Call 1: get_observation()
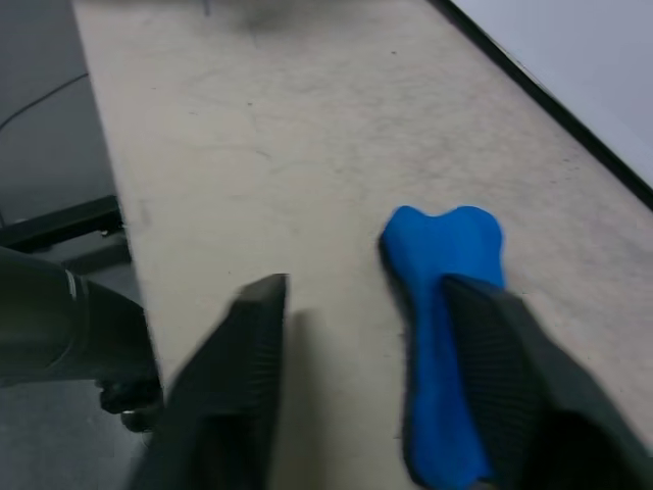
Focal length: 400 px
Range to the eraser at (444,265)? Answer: ~11.6 cm
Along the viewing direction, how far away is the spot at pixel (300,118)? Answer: ~16.7 cm
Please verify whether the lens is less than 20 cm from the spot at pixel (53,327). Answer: No
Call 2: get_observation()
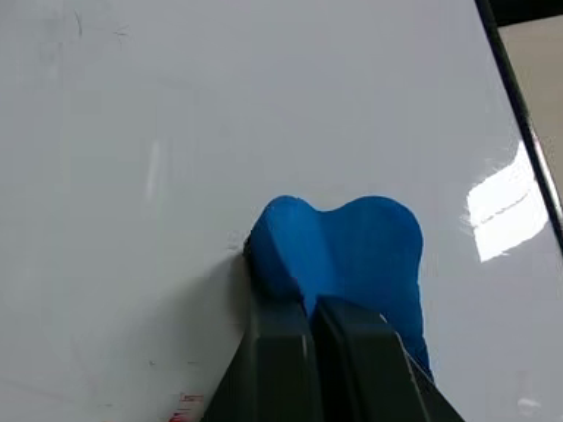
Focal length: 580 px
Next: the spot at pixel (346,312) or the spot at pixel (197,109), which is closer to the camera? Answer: The spot at pixel (346,312)
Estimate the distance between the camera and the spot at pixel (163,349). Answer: ~10.2 cm
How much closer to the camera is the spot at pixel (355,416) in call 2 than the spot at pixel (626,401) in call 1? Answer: 5.5 cm
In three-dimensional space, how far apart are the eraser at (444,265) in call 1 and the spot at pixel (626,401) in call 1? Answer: ~7.0 cm
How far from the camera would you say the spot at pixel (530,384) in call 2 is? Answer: ~11.6 cm
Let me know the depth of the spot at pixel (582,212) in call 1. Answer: ~15.7 cm
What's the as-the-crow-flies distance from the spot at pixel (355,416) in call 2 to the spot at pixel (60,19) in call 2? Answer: ~11.3 cm
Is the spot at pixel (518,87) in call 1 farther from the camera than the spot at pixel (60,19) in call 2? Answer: Yes
